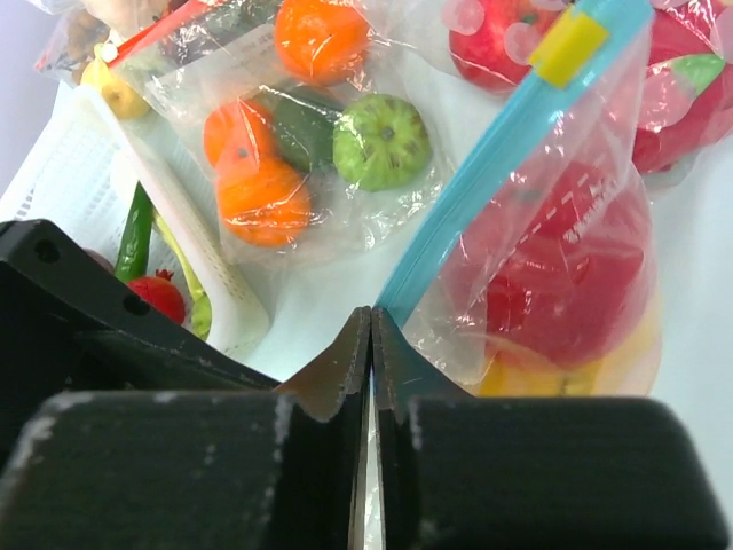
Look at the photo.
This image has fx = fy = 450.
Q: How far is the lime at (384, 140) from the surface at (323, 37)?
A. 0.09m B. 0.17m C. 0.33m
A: A. 0.09m
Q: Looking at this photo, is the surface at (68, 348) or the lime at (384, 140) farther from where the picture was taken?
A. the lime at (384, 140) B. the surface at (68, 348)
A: A. the lime at (384, 140)
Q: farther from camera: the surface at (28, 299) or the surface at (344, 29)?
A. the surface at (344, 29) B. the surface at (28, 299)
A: A. the surface at (344, 29)
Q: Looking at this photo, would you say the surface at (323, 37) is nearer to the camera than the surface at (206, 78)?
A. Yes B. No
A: A. Yes
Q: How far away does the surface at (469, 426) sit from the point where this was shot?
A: 0.03m
